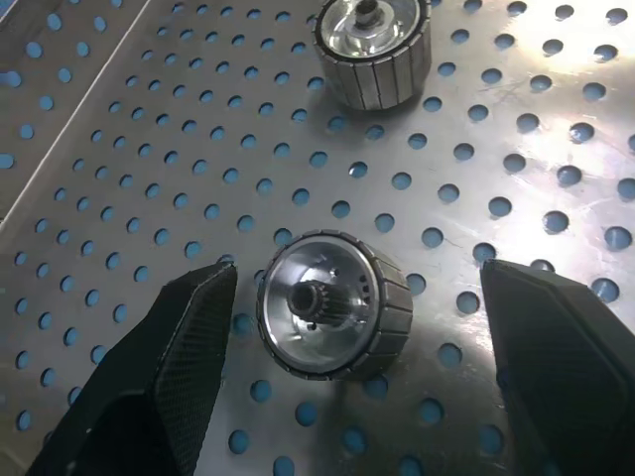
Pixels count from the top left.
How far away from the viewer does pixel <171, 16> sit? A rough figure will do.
around 19 centimeters

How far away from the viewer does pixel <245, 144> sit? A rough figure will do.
around 15 centimeters

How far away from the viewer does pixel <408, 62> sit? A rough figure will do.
around 11 centimeters

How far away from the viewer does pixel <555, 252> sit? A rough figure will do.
around 10 centimeters

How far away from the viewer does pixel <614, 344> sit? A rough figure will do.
around 6 centimeters

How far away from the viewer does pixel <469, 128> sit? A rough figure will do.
around 12 centimeters

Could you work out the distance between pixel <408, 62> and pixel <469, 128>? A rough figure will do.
around 3 centimeters

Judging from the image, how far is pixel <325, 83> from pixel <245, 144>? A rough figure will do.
around 4 centimeters

